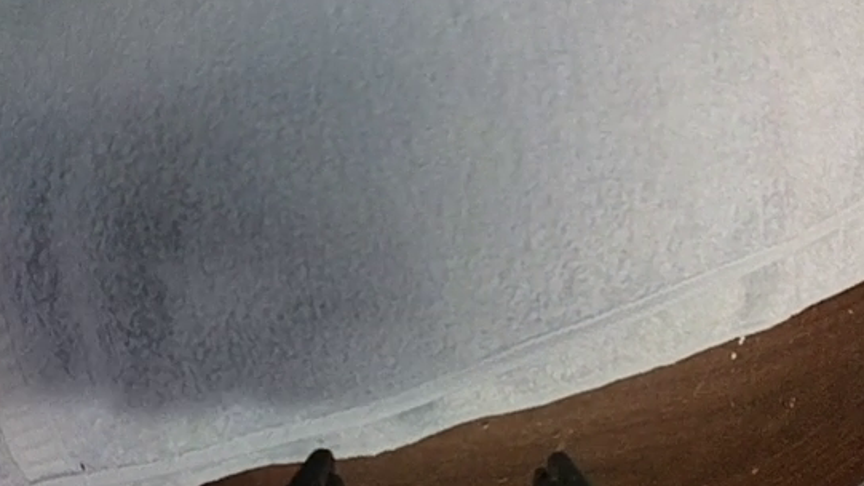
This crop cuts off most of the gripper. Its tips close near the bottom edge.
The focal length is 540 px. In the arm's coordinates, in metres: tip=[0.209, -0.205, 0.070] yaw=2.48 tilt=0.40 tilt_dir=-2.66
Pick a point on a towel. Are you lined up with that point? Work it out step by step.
Towel: pixel (420, 119)
Spot straight below the gripper: (405, 374)
Gap right in the picture ≈ 0.005 m
Gap up in the picture ≈ 0.071 m
Picture right, in the arm's axes = (cos(yaw), sin(yaw)) = (cos(2.48), sin(2.48)) = (-0.789, 0.614)
Picture up, in the arm's axes = (-sin(yaw), cos(yaw)) = (-0.614, -0.789)
Move = gap right × picture right + gap up × picture up = 0.005 × (-0.789, 0.614) + 0.071 × (-0.614, -0.789) = (-0.048, -0.053) m
Target = tip + move = (0.209, -0.205) + (-0.048, -0.053) = (0.161, -0.258) m
Length of the move = √((-0.048)² + (-0.053)²) = 0.072 m
Lined up (within 0.02 m)? 0.072 ≥ 0.02, so no
